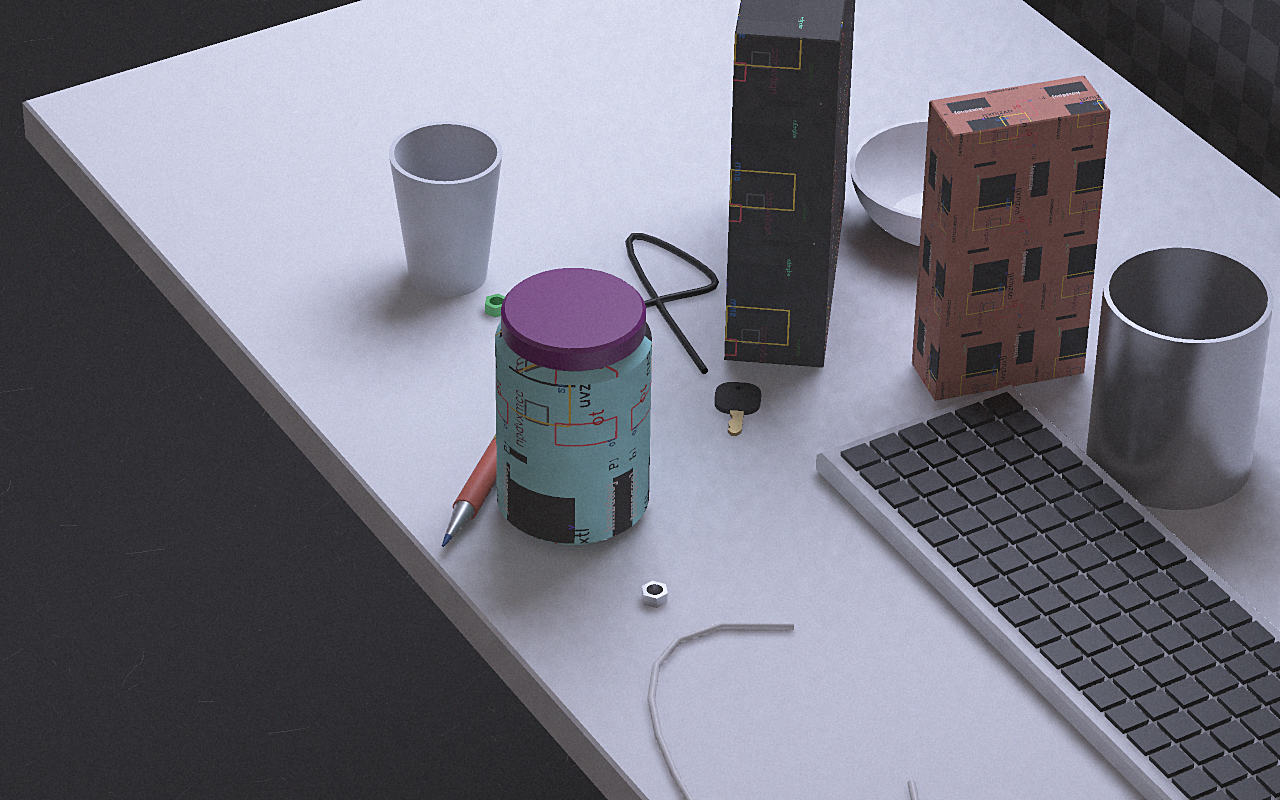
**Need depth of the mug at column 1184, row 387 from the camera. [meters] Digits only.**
2.13

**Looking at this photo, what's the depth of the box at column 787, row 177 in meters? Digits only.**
2.20

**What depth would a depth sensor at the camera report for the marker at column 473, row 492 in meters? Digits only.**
2.16

